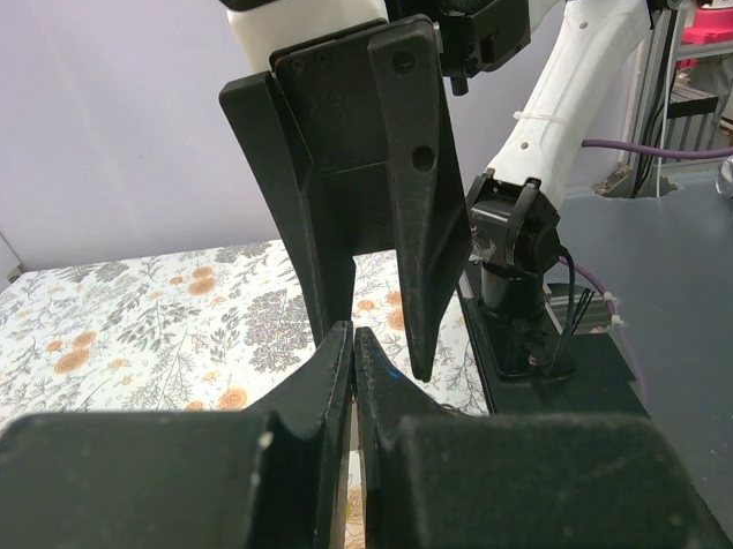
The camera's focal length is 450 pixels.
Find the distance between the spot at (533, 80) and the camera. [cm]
~64.1 cm
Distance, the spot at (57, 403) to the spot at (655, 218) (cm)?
~76.4 cm
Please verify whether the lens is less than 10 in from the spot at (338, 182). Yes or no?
yes
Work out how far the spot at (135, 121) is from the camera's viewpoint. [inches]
~25.8 in
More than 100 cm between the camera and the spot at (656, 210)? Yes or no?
no
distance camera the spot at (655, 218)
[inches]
~24.0 in
